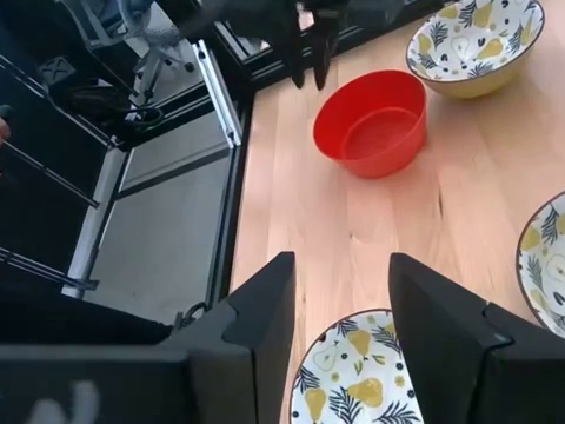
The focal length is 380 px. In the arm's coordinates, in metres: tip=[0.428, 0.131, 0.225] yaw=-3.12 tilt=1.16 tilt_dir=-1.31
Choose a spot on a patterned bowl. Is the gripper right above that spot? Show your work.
Patterned bowl: at (351, 388)
Spot straight below the gripper: below the image
Gap right in the image ~ -0.077 m
Gap up in the image ~ 0.037 m
Image right, in the arm's axes = (cos(yaw), sin(yaw)) = (cos(-3.12), sin(-3.12)) = (-1.000, -0.022)
Image up, in the arm's axes = (-sin(yaw), cos(yaw)) = (0.022, -1.000)
Move = gap right * image right + gap up * image up = -0.077 * (-1.000, -0.022) + 0.037 * (0.022, -1.000) = (0.078, -0.035) m
Goal = tip + move = (0.428, 0.131) + (0.078, -0.035) = (0.506, 0.096) m
Distance to move = sqrt(0.078**2 + (-0.035)**2) = 0.085 m
Lined up (within 0.02 m)? 0.085 >= 0.02, so no
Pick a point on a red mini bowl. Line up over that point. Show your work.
Red mini bowl: at (370, 125)
Spot straight below the gripper: below the image
Gap right in the image ~ -0.025 m
Gap up in the image ~ 0.324 m
Image right, in the arm's axes = (cos(yaw), sin(yaw)) = (cos(-3.12), sin(-3.12)) = (-1.000, -0.022)
Image up, in the arm's axes = (-sin(yaw), cos(yaw)) = (0.022, -1.000)
Move = gap right * image right + gap up * image up = -0.025 * (-1.000, -0.022) + 0.324 * (0.022, -1.000) = (0.032, -0.323) m
Goal = tip + move = (0.428, 0.131) + (0.032, -0.323) = (0.460, -0.192) m
Distance to move = sqrt(0.032**2 + (-0.323)**2) = 0.325 m
Lined up to begin with (within 0.02 m)? 0.325 >= 0.02, so no
